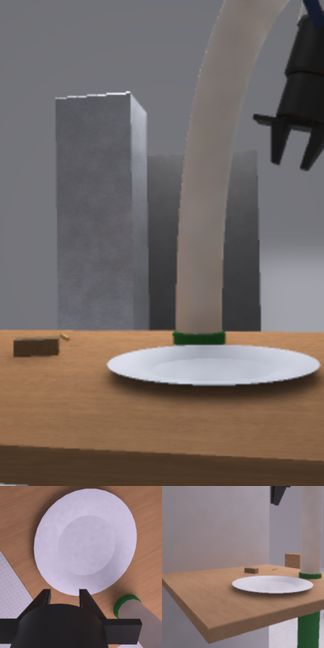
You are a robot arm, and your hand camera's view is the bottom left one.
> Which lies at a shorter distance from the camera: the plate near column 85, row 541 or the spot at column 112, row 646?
The plate near column 85, row 541
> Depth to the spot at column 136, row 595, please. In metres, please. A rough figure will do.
0.54 m
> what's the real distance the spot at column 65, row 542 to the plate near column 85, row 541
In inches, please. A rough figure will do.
2 in
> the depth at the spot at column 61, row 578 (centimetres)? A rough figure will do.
42 cm
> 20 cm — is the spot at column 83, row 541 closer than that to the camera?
Nope
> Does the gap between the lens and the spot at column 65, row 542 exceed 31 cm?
Yep
